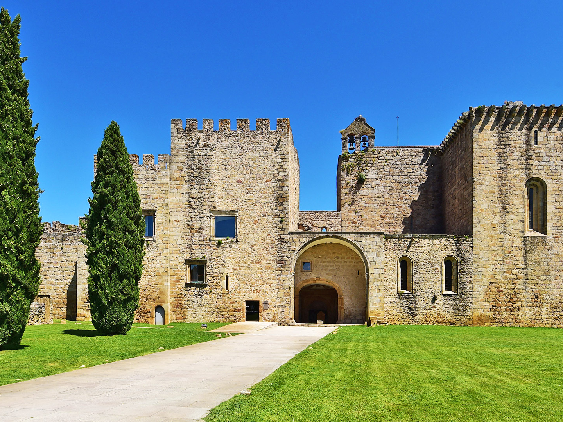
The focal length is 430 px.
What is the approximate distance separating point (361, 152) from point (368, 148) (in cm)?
57

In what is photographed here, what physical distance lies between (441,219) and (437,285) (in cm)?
698

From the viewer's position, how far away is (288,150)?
24.1m

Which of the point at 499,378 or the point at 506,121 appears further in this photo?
the point at 506,121

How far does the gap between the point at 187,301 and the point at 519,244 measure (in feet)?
58.9

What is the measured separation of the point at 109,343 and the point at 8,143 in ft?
22.4

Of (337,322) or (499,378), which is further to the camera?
(337,322)

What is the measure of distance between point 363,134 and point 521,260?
1266 centimetres

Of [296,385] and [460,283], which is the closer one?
[296,385]

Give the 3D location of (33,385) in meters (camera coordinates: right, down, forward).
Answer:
(-4.48, 3.14, 7.74)

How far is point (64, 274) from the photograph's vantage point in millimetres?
23337

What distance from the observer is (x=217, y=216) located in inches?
935

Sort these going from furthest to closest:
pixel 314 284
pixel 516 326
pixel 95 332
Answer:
pixel 314 284
pixel 516 326
pixel 95 332

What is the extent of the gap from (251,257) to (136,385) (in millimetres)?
15800

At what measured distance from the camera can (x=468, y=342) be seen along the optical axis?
15120mm

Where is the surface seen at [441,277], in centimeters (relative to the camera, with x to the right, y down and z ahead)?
(863, 356, 2332)

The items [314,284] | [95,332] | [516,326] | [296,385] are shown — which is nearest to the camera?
[296,385]

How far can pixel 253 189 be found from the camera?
23830 millimetres

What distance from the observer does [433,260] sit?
23473 millimetres

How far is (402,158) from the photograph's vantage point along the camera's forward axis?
29.5 metres

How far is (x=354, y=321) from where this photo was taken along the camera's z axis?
25.7 m

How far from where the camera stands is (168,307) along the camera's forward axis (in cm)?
2308

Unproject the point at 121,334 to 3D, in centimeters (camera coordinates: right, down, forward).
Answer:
(-621, 480, 1674)
